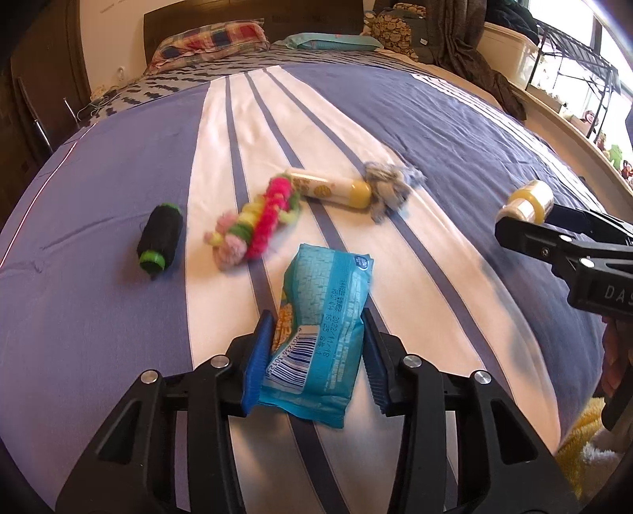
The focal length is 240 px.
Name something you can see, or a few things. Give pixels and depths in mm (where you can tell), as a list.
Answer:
- blue wrapper (320,328): 100 mm
- bed (99,276)

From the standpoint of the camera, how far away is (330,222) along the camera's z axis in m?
0.17

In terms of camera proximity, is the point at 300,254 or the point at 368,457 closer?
the point at 368,457

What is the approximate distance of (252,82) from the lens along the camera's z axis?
16.76 inches

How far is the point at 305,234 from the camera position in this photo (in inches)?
6.34

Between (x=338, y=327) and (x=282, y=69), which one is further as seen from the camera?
(x=282, y=69)

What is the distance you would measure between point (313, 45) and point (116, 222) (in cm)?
131.0

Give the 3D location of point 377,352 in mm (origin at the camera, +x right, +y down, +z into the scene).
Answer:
(22, 36, 82)

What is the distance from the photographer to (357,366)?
0.309 ft

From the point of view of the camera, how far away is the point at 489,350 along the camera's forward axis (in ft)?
0.35

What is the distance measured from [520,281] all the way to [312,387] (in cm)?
16.3

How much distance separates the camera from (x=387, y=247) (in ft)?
0.51

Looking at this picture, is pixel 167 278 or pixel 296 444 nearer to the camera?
pixel 296 444

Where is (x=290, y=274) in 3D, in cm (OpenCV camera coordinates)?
(-1.3, 1.0, 12.0)

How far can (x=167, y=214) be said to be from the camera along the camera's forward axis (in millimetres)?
143

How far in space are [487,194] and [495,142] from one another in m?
0.25

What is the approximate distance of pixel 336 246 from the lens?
156 mm

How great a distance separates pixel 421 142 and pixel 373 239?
17.8 cm
